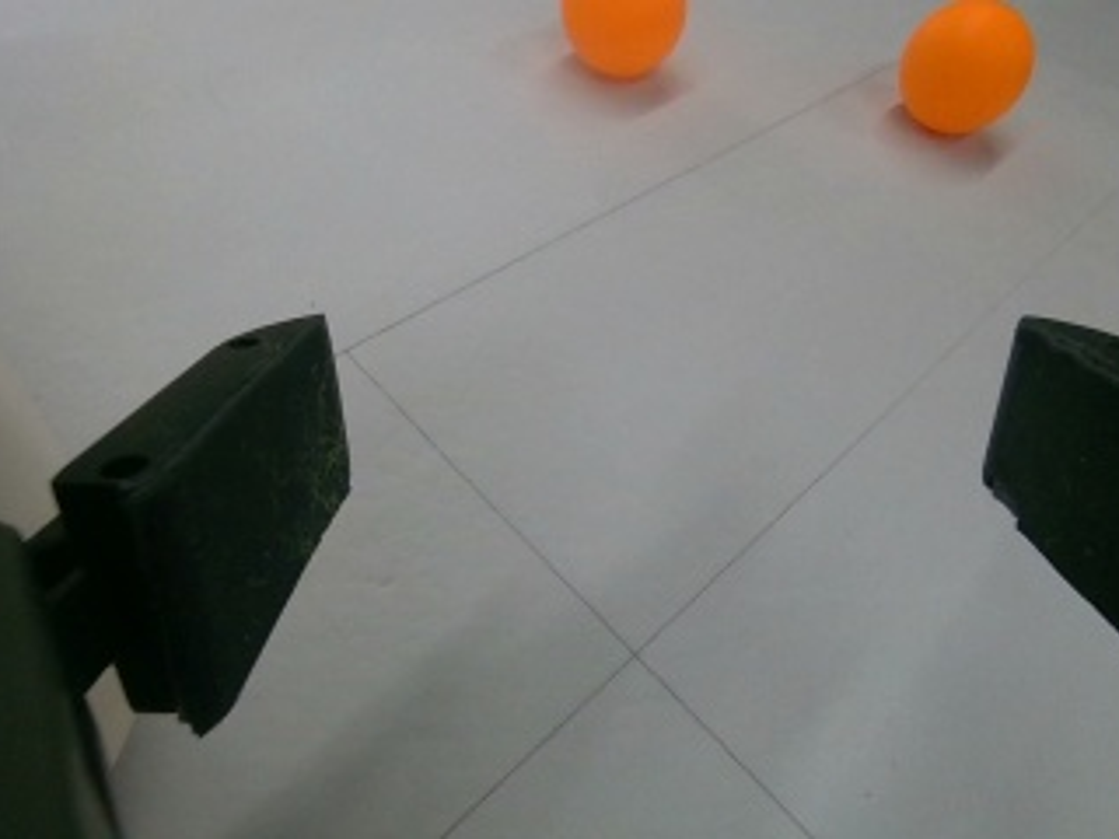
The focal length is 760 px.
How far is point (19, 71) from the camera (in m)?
0.217
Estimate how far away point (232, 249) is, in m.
0.184
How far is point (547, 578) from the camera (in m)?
0.143
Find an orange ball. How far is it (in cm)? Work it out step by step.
Position in the image: (970, 47)
Opposite edges: (900, 68), (1033, 68)
Size in pixels = 1033 − 900 = 133 px
Actual size ≈ 3.9 cm
Distance = focal length × actual size ÷ size in pixels = 760 × 3.9 ÷ 133 = 22.3 cm
